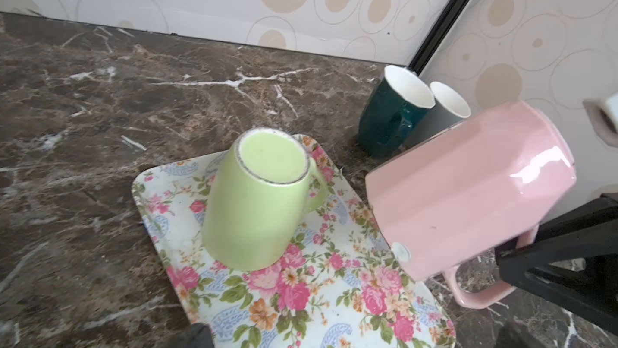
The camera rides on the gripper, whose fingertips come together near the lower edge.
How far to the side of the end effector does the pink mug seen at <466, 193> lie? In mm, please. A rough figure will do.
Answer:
right: 66
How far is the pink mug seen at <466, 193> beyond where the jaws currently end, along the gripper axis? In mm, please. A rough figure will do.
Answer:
84
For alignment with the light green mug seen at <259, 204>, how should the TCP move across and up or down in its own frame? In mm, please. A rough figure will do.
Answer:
left: 67, then down: 23
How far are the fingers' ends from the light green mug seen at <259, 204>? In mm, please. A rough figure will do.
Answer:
135
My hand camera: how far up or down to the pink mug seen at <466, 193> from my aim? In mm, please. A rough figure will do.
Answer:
up: 3
